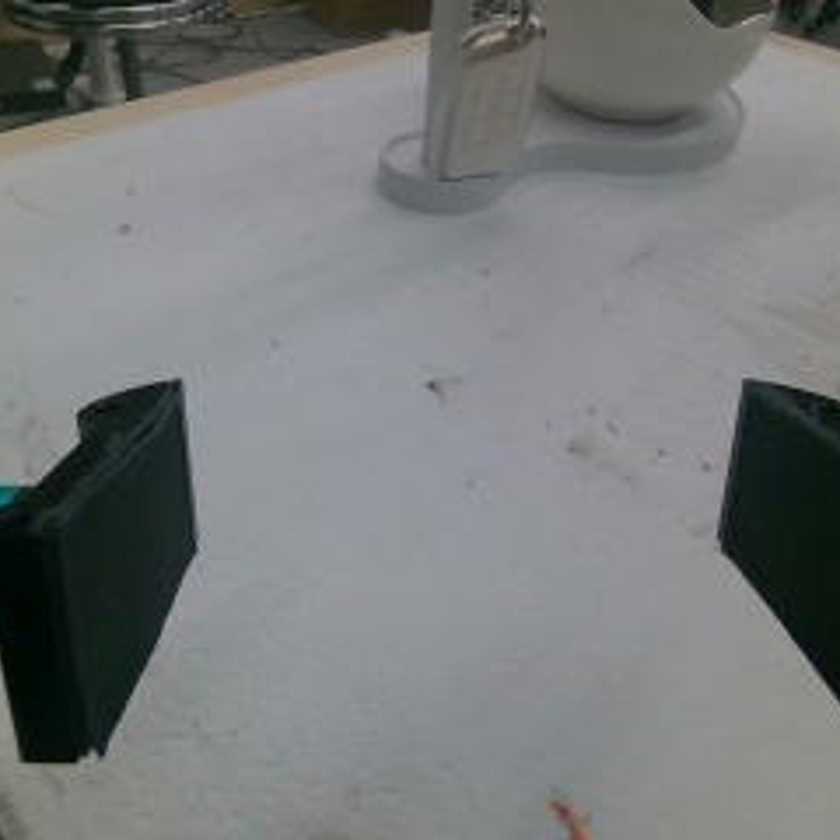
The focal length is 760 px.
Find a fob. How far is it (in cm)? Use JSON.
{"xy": [488, 96], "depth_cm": 32.3}
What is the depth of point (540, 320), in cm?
28.7
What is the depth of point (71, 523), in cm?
7.3
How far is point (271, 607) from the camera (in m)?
0.189
